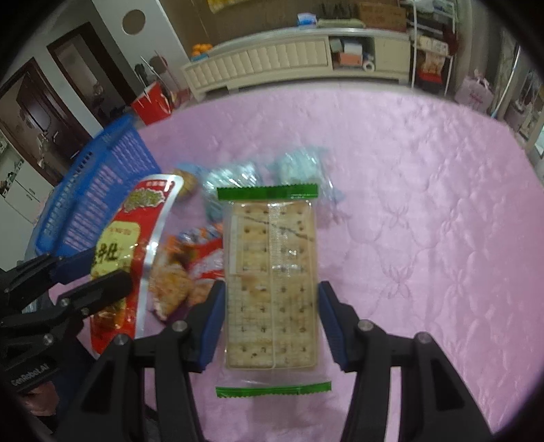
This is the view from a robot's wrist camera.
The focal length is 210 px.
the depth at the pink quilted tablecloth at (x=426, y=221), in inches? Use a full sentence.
The camera sees the pink quilted tablecloth at (x=426, y=221) at a depth of 7.3 in.
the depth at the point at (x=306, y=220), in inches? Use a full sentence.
The camera sees the point at (x=306, y=220) at a depth of 5.1 in.
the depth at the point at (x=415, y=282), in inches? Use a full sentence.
The camera sees the point at (x=415, y=282) at a depth of 6.3 in.
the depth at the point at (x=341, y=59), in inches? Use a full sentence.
The camera sees the point at (x=341, y=59) at a depth of 42.1 in.
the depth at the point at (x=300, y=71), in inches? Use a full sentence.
The camera sees the point at (x=300, y=71) at a depth of 47.7 in.
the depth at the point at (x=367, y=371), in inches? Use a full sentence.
The camera sees the point at (x=367, y=371) at a depth of 1.9 in.
